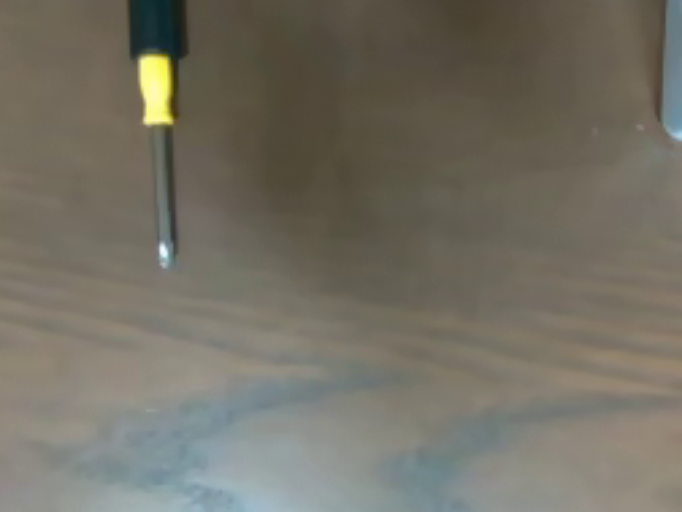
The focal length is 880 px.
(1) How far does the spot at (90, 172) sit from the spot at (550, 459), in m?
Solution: 0.193 m.
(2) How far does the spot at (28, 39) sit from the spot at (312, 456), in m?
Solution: 0.181 m.
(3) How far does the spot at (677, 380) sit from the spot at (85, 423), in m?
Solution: 0.211 m.
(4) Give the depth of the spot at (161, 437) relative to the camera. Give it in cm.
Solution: 31.1 cm.
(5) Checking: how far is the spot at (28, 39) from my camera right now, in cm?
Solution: 32.2 cm.
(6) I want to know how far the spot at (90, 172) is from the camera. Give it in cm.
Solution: 31.9 cm.
